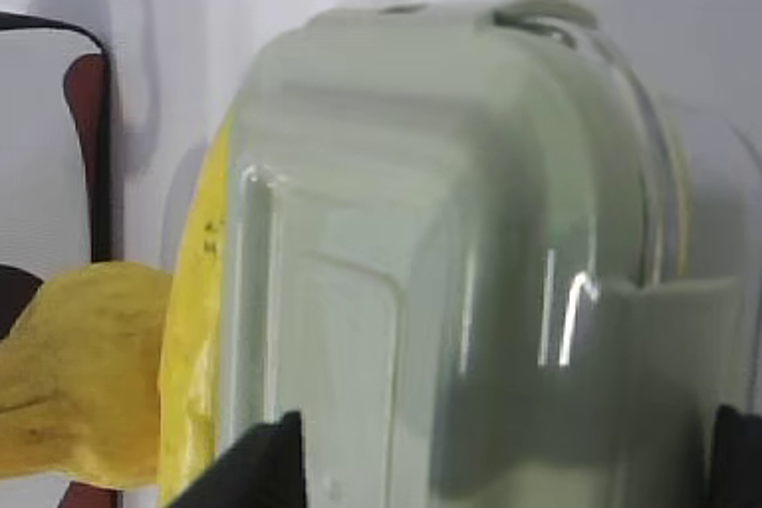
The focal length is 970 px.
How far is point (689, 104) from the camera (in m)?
0.173
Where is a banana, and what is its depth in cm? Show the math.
Pixel: (62, 397)
Opposite edges: (38, 470), (45, 282)
Size in the image = √((45 − 38)² + (470 − 282)²) = 188 px
True size ≈ 5.8 cm
Depth = focal length × true size / size in the image = 970 × 5.8 / 188 = 29.9 cm
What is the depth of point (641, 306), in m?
0.112
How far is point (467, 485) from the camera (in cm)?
12.4
